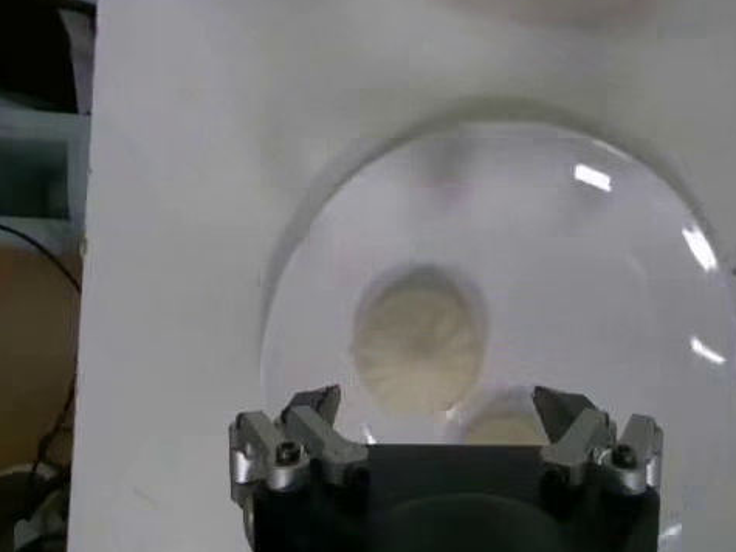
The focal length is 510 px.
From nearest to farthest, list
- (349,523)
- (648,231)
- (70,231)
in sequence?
(349,523)
(648,231)
(70,231)

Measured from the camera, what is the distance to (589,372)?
330mm

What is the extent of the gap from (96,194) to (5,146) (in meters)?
0.626

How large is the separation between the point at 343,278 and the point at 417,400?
0.094 metres

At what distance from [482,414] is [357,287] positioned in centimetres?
11.8

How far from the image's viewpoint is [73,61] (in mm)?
799

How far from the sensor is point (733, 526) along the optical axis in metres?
0.330

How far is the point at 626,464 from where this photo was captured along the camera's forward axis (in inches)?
5.59

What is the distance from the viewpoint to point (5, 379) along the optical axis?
845 mm

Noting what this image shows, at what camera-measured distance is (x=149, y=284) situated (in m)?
0.334

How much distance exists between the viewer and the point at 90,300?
0.335m

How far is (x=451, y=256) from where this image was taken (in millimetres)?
328

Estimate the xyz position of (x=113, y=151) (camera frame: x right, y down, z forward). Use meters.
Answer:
(-0.159, -0.079, 0.334)

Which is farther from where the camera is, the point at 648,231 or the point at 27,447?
the point at 27,447

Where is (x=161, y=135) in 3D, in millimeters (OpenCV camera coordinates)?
(-130, -89, 334)

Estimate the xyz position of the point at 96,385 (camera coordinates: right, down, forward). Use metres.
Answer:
(-0.169, 0.069, 0.334)

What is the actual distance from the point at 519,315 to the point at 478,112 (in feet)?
0.450

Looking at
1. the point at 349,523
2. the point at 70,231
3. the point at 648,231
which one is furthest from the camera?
the point at 70,231

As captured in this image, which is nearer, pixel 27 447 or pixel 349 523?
pixel 349 523

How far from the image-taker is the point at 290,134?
333mm

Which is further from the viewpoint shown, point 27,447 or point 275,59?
point 27,447

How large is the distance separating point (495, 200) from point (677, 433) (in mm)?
205

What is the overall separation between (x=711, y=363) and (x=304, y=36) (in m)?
0.351
